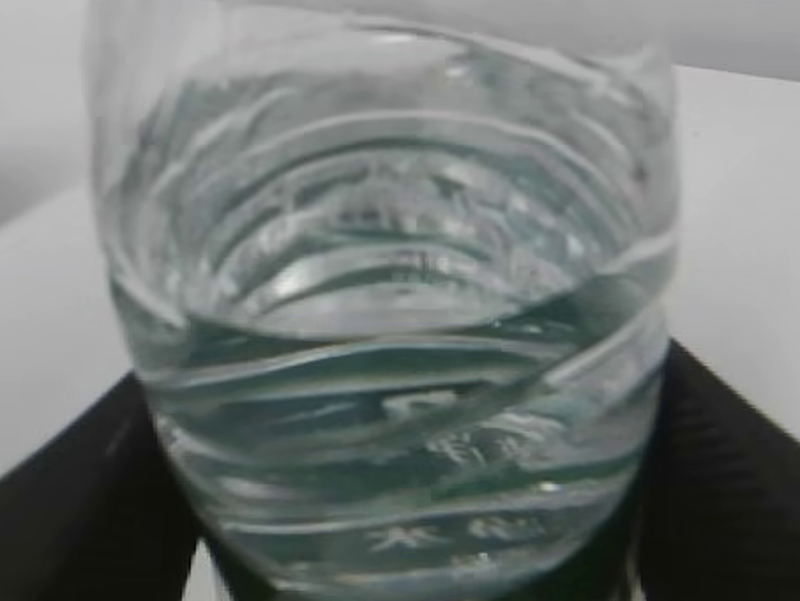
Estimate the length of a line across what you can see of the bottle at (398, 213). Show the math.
Actual span ≈ 18.7 cm
Edge pixels: (98, 213), (675, 213)
Span in the image = 675 - 98 = 577 px
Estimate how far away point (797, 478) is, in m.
0.081
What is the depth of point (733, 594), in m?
0.082
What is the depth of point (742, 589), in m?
0.080
